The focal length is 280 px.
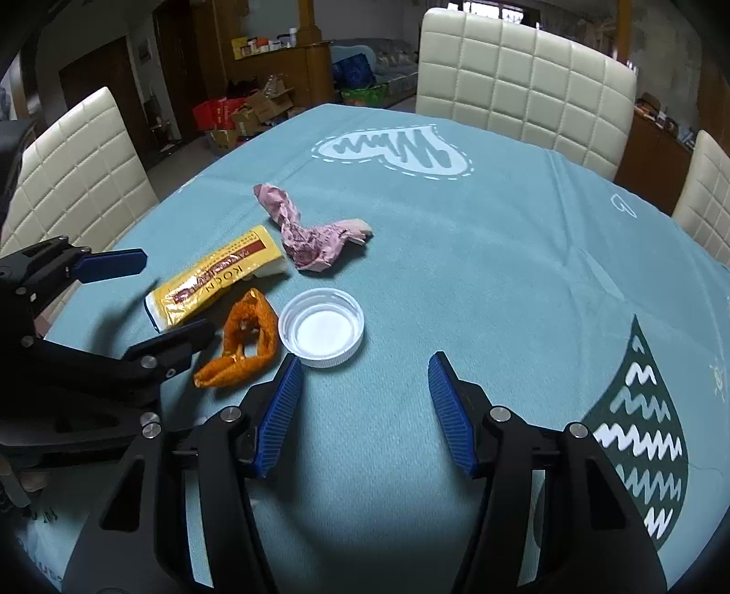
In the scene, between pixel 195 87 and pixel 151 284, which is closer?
pixel 151 284

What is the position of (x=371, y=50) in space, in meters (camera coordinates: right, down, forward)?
(0.067, -2.234, 1.882)

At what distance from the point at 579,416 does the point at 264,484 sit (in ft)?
0.499

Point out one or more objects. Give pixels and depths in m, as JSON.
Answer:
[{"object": "white plastic lid", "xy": [321, 333], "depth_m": 0.134}, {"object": "orange peel", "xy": [243, 341], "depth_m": 0.132}, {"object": "yellow wrapped packet", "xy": [214, 283], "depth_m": 0.133}, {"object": "crumpled pink paper", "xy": [310, 233], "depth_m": 0.151}]

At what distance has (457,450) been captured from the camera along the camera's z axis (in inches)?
2.89

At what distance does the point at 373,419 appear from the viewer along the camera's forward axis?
0.112 meters

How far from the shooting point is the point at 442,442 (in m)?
0.104

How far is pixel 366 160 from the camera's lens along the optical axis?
0.251 metres

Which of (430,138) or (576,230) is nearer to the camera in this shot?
(576,230)

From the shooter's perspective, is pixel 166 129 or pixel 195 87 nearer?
pixel 195 87

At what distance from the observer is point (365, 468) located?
99mm

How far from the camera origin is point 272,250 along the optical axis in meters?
0.150

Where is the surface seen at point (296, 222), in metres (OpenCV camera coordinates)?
(-0.039, -0.041, 0.156)

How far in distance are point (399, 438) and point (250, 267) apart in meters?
0.112

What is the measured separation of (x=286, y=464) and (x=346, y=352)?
0.057 meters

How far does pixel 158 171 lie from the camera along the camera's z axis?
7.449 ft

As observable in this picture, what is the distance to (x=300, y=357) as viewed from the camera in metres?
0.121

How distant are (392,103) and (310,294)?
331.2 cm
